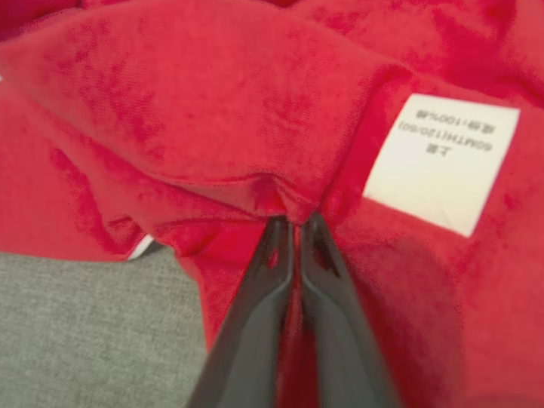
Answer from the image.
> What is the distance between the camera and the spot at (158, 376), in centimetres? Format: JSON
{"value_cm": 9.8}
> what is distance of the spot at (53, 379) to the camera
Measure in centimetres. Format: JSON
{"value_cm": 10.5}
> Please tell me the depth of the spot at (121, 289) as seen from the camera. Measure in centimetres. Format: JSON
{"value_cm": 10.7}
> the depth at the spot at (64, 335), in centimetres? Format: JSON
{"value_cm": 10.7}
> Along the viewing direction, how far away is the spot at (191, 311), in centimetres? Format: JSON
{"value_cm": 10.1}
> Checking: how far is the spot at (56, 388) from my camera right now, in centimetres? Format: JSON
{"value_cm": 10.4}
> Estimate how far the spot at (56, 388) lies from the spot at (64, 335) in the physical scene. Measure in centimetres. Format: JSON
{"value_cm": 1.4}
> Tell me the distance from the viewpoint to the spot at (178, 391). Measure in centimetres. Format: JSON
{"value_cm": 9.6}
